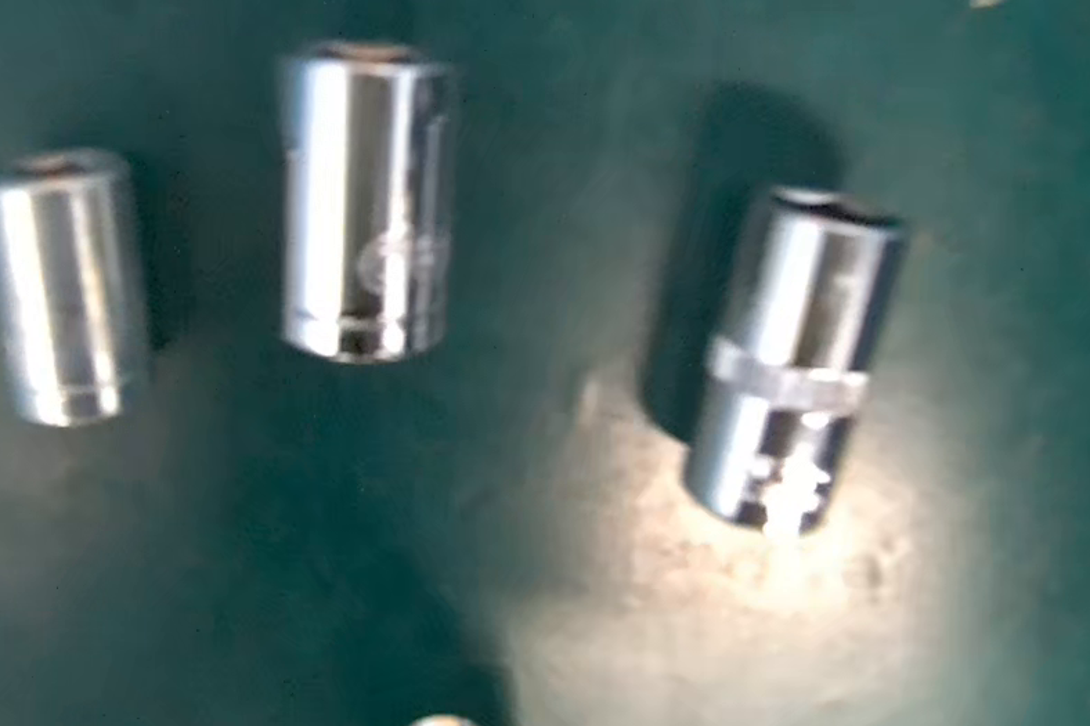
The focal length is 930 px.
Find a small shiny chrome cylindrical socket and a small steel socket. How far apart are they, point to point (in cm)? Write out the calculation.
Small shiny chrome cylindrical socket: pixel (64, 256), depth ≈ 7.0 cm
Small steel socket: pixel (820, 250), depth ≈ 7.1 cm
Gap across the image ≈ 5.7 cm
Depth gap = 7.1 - 7.0 = 0.1 cm
Straight-line distance = √(gap across the image² + depth gap²) = √(5.7² + 0.1²) = 5.7 cm
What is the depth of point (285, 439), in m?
0.084
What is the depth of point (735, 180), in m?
0.078
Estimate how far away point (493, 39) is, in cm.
7.4
